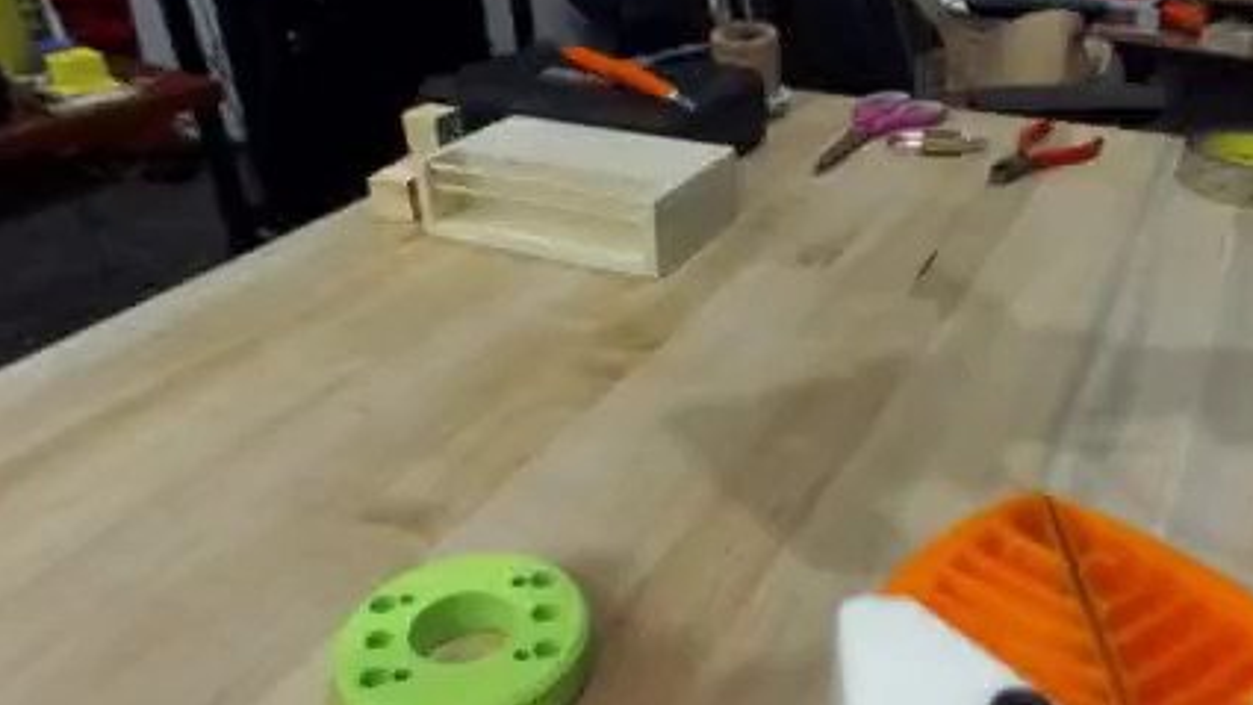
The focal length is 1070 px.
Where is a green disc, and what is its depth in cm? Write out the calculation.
Location: (464, 638)
Opposite edges: (337, 654), (585, 654)
Apparent size = 585 − 337 = 248 px
Real size ≈ 8.5 cm
Distance from the camera = focal length × real size ÷ apparent size = 1070 × 8.5 ÷ 248 = 36.7 cm
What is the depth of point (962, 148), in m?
0.873
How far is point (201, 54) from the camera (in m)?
2.158
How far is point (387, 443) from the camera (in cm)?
51.9
